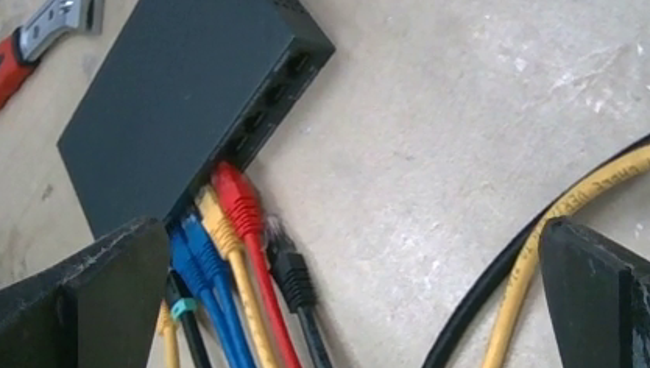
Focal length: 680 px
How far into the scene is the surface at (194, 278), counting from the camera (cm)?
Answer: 30 centimetres
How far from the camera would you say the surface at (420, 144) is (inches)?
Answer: 10 inches
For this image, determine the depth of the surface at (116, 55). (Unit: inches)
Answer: 13 inches
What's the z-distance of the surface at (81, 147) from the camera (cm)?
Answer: 36 centimetres
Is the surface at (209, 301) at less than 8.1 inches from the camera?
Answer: no
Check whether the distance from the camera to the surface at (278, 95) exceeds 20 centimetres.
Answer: yes
